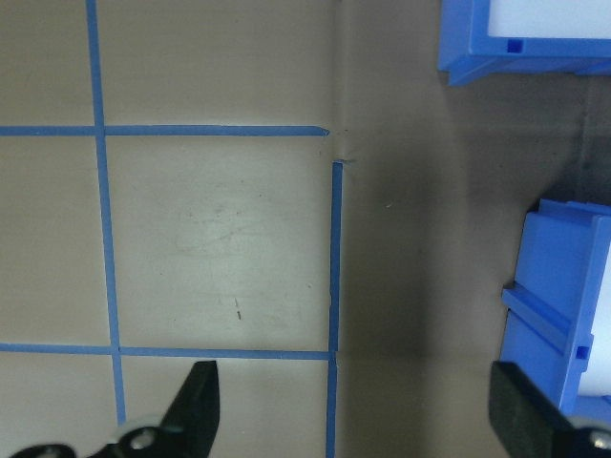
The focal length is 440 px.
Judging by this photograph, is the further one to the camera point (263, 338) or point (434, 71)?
point (263, 338)

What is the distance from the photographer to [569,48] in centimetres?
30.1

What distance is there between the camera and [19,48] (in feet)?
1.436

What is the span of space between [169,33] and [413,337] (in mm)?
397

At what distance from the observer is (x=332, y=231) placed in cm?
45.8

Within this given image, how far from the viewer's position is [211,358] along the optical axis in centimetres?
49.0

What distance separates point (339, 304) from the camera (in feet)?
1.548

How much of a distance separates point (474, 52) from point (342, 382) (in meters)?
0.353

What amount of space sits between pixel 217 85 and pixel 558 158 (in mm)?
344

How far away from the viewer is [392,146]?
17.31 inches

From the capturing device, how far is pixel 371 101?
43.3 cm

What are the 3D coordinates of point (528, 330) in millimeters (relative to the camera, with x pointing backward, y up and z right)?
(-417, -96, 206)

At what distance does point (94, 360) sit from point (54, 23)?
356 mm

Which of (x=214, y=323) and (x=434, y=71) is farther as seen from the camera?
(x=214, y=323)

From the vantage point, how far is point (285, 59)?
0.429m

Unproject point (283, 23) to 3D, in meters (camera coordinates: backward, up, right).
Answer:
(-0.423, 0.198, -0.025)

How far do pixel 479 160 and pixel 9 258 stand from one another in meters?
0.507

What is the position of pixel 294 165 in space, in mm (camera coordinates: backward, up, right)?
(-447, 65, -15)

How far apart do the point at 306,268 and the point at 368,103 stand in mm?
179

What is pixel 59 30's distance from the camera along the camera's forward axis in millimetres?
433
